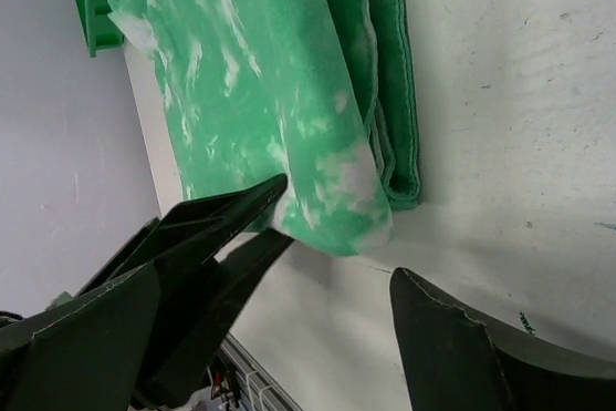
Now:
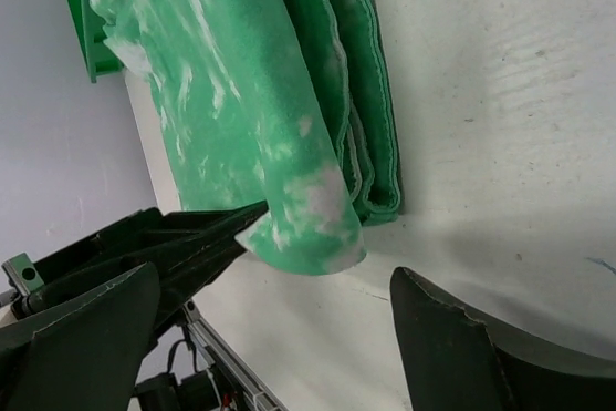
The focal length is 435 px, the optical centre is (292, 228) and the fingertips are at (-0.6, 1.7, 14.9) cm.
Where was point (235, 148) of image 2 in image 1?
[248, 126]
